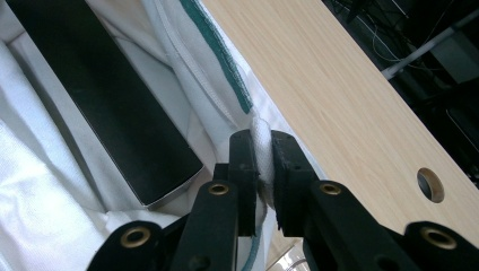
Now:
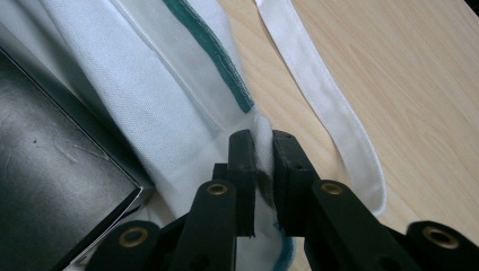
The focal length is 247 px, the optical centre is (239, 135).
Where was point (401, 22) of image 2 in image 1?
[356, 101]
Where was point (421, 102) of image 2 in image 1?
[368, 154]
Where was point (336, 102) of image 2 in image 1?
[310, 145]
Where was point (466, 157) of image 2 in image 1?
[398, 195]
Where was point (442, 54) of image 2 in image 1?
[383, 125]
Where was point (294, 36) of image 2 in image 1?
[286, 101]
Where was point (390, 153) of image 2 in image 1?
[345, 183]
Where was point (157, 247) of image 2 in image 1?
on the gripper
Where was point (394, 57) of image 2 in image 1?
[351, 122]
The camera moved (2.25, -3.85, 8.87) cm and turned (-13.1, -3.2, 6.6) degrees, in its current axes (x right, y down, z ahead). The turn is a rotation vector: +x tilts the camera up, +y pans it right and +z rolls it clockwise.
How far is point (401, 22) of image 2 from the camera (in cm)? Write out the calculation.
Match in image 1: (356, 101)
Lens distortion: small
Without the rotation = (356, 101) rotated by (13.1, 3.2, -6.6) degrees = (374, 23)
Parallax in x = 374 − 401 = -27 px
Pixels from centre = 374 − 239 = 135 px
Depth = (focal length × move right − pixels from centre × move ahead) ÷ parallax = (247 × 2.25 − 135 × 8.87) ÷ (-27) = (555.75 − 1197.45) ÷ (-27) = -641.7 ÷ (-27) = 23.8 cm
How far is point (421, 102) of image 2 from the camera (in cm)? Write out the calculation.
Match in image 1: (368, 154)
Lens distortion: small
Without the rotation = (368, 154) rotated by (13.1, 3.2, -6.6) degrees = (386, 80)
Parallax in x = 386 − 421 = -35 px
Pixels from centre = 386 − 239 = 147 px
Depth = (focal length × move right − pixels from centre × move ahead) ÷ parallax = (247 × 2.25 − 147 × 8.87) ÷ (-35) = (555.75 − 1303.89) ÷ (-35) = -748.14 ÷ (-35) = 21.4 cm
